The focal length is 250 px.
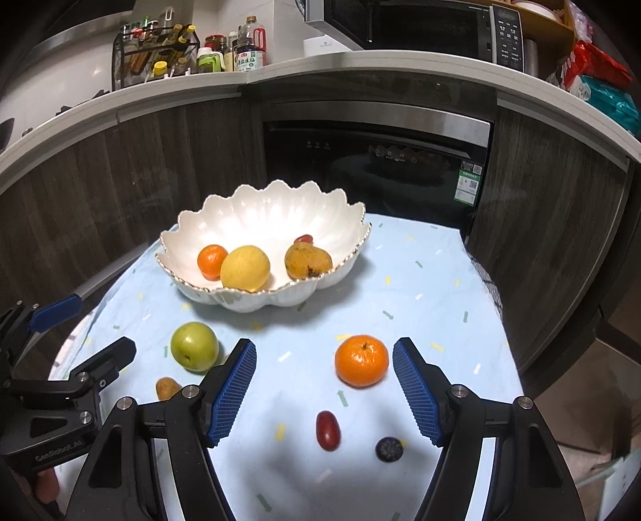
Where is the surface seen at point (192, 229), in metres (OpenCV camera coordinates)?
(-0.205, -0.074, 0.338)

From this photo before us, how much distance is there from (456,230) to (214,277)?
39.6 cm

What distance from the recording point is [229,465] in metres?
0.140

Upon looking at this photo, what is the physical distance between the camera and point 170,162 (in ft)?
1.548

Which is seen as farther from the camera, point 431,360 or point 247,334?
point 247,334

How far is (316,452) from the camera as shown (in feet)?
0.507

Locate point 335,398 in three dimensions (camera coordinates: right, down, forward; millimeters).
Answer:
(9, 104, 193)

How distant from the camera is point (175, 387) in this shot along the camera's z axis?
0.575ft

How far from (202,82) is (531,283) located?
2.945 feet

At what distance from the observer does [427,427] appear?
0.220ft

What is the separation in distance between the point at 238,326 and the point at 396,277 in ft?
0.679

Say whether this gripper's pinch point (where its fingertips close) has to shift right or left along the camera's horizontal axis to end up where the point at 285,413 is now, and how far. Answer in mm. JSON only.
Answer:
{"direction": "left", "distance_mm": 33}

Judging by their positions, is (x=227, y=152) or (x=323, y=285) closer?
(x=323, y=285)

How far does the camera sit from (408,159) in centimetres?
44.5

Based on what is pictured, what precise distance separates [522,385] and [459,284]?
53.2 cm

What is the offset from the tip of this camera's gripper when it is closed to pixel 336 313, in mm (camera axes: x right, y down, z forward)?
(12, 4, 143)

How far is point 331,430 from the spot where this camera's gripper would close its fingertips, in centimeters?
8.3

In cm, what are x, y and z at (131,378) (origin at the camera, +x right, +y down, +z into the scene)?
(-20.5, 10.8, 18.6)

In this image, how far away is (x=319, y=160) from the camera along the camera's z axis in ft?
1.878

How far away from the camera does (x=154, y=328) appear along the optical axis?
9.54 inches

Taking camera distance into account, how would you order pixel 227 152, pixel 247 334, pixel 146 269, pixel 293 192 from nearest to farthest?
pixel 247 334 → pixel 146 269 → pixel 293 192 → pixel 227 152

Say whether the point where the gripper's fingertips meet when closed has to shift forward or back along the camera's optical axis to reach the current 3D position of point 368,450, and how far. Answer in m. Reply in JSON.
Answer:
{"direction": "forward", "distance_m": 0.025}

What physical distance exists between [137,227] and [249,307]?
0.472m

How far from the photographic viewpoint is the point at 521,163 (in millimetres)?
306

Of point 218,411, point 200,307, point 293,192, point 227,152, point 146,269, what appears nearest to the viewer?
point 218,411

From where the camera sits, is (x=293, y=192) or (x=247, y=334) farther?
(x=293, y=192)

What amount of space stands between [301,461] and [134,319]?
0.869 ft
